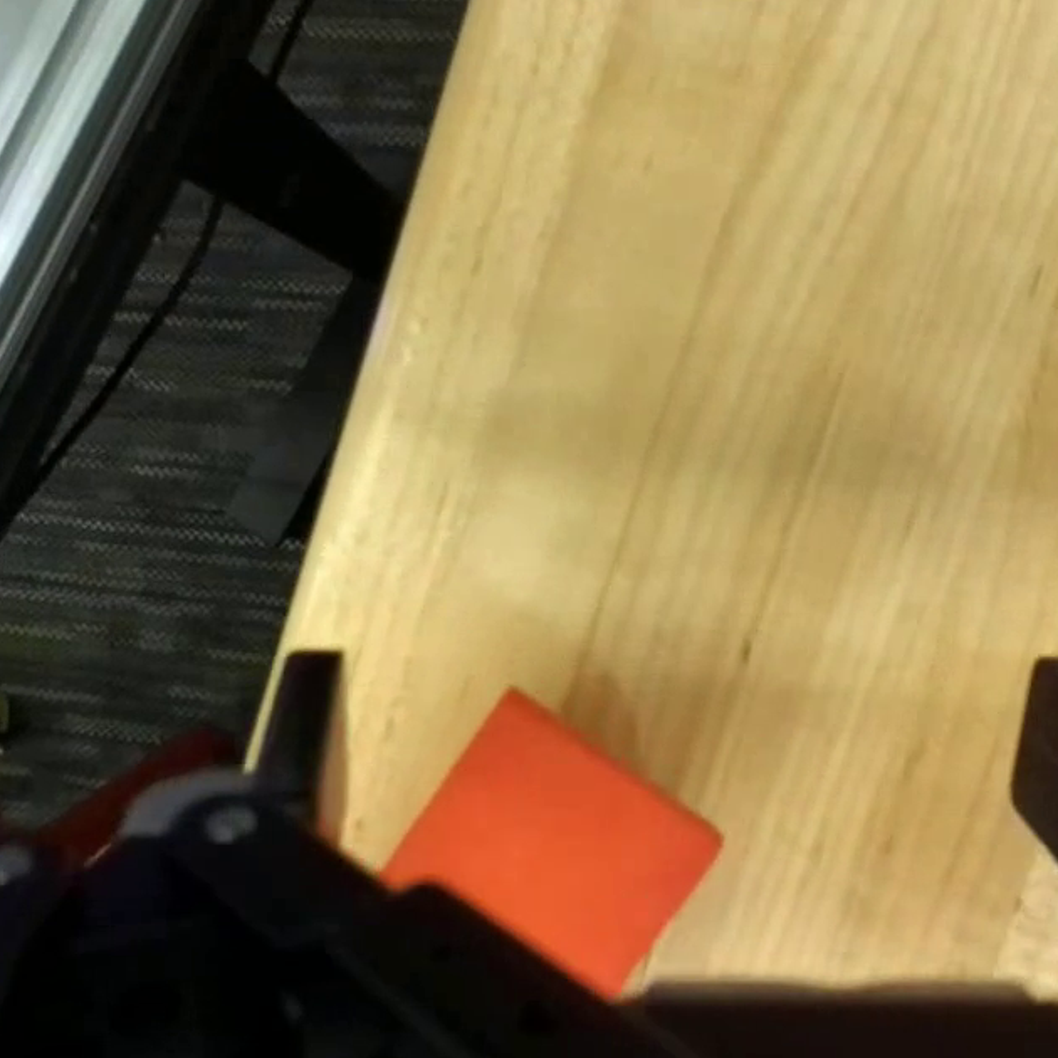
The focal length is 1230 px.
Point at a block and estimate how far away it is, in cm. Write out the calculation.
Position in the image: (555, 838)
Endpoints: (444, 779), (663, 932)
Size in the image = √((663 - 444)² + (932 - 779)²) = 267 px
Real size ≈ 3.7 cm
Depth = focal length × real size / size in the image = 1230 × 3.7 / 267 = 17.0 cm
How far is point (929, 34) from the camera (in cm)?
19.5
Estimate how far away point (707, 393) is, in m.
0.206
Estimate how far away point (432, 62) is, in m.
1.235
